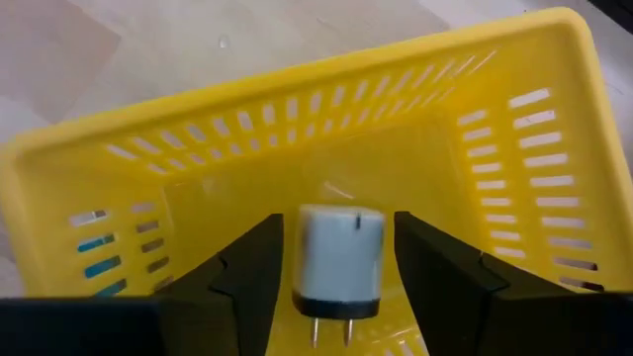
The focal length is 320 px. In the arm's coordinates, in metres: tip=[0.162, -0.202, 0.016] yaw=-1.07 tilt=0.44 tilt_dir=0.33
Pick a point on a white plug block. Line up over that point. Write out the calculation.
White plug block: at (338, 259)
Where the gripper would land: (346, 229)
Error right in the picture ≈ -0.004 m
Error up in the picture ≈ -0.008 m
Picture right, in the arm's axes = (cos(yaw), sin(yaw)) = (cos(-1.07), sin(-1.07)) = (0.480, -0.877)
Picture up, in the arm's axes = (-sin(yaw), cos(yaw)) = (0.877, 0.480)
Move = error right × picture right + error up × picture up = -0.004 × (0.480, -0.877) + (-0.008) × (0.877, 0.480) = (-0.009, 0.000) m
Target = tip + move = (0.162, -0.202) + (-0.009, 0.000) = (0.153, -0.202) m
Length of the move = √((-0.009)² + 0.000²) = 0.009 m
Lined up before the move (within 0.02 m)? 0.009 < 0.02, so yes
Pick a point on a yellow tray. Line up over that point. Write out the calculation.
Yellow tray: at (475, 138)
Where the gripper would land: (346, 229)
Error right in the picture ≈ 0.057 m
Error up in the picture ≈ 0.035 m
Picture right, in the arm's axes = (cos(yaw), sin(yaw)) = (cos(-1.07), sin(-1.07)) = (0.480, -0.877)
Picture up, in the arm's axes = (-sin(yaw), cos(yaw)) = (0.877, 0.480)
Move = error right × picture right + error up × picture up = 0.057 × (0.480, -0.877) + 0.035 × (0.877, 0.480) = (0.058, -0.033) m
Target = tip + move = (0.162, -0.202) + (0.058, -0.033) = (0.220, -0.235) m
Length of the move = √(0.058² + (-0.033)²) = 0.067 m
Lined up before the move (within 0.02 m)? 0.067 ≥ 0.02, so no
